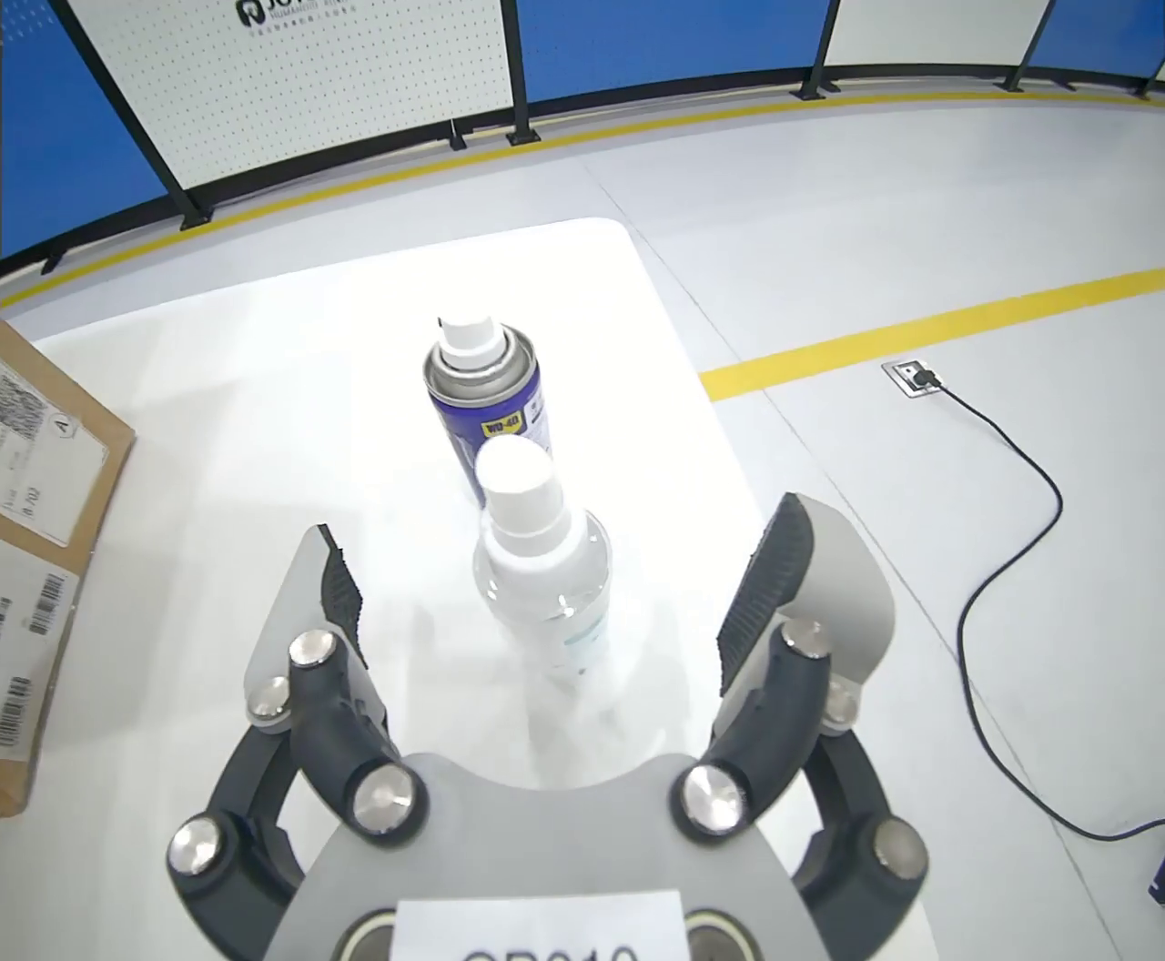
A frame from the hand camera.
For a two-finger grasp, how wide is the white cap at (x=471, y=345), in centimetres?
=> Approximately 2.2 cm.
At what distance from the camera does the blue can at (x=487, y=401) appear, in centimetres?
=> Its depth is about 16.0 cm.
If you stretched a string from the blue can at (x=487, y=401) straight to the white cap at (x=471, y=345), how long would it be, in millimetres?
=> It comes to 21 mm.
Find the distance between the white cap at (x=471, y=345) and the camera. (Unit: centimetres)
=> Somewhere near 14.7 cm.
